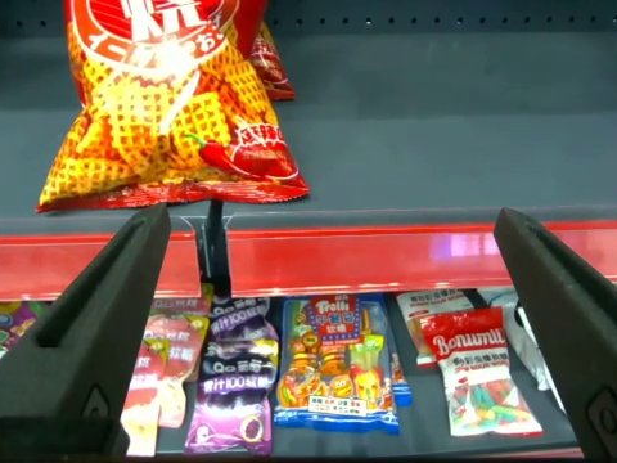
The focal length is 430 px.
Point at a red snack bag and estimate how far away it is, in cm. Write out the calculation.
Pixel: (489, 409)
Endpoints: (463, 313), (497, 433)
Span in pixels = √((497 − 463)² + (433 − 313)²) = 125 px
Real span ≈ 14.1 cm
Depth = focal length × real span ÷ span in pixels = 430 × 14.1 ÷ 125 = 48.5 cm
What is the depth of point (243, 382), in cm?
50.1
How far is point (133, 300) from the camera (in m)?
0.098
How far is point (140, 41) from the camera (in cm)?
19.4
